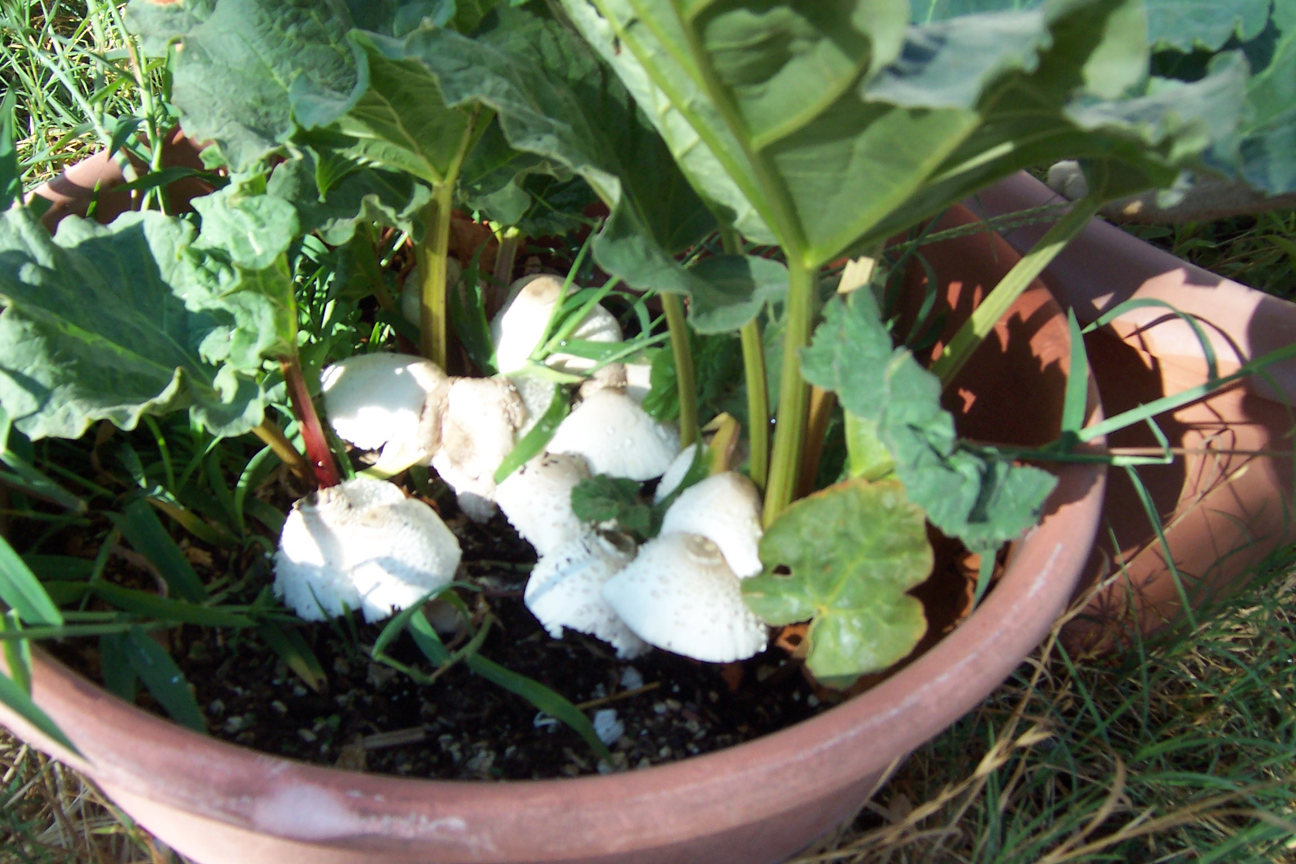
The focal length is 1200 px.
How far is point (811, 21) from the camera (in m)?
0.314
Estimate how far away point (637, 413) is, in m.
0.528
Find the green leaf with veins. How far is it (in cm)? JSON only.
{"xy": [920, 429], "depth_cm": 38.0}
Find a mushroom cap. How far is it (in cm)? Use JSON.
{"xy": [361, 550], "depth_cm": 48.3}
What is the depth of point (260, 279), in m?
0.454
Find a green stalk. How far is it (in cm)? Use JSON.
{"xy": [791, 391], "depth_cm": 43.2}
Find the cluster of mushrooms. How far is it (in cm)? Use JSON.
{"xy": [535, 499], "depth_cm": 50.6}
